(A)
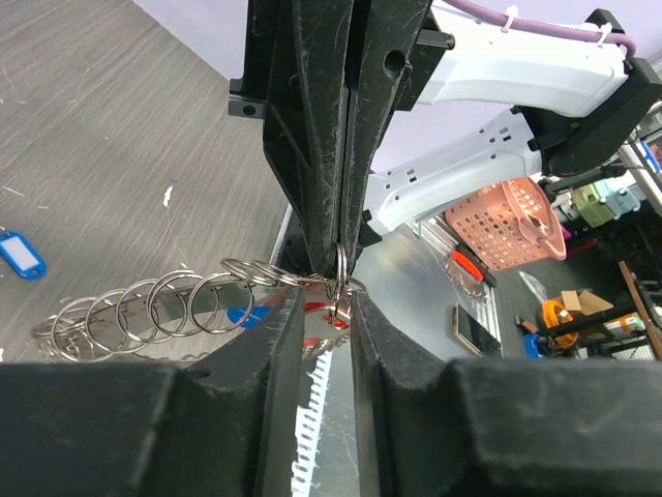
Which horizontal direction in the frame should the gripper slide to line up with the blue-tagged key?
Left
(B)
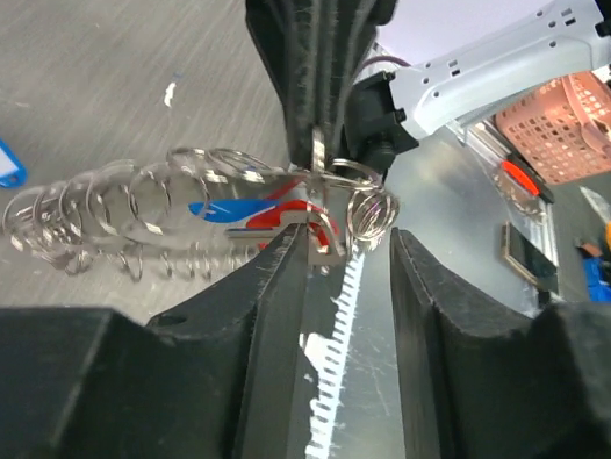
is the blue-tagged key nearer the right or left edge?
Left
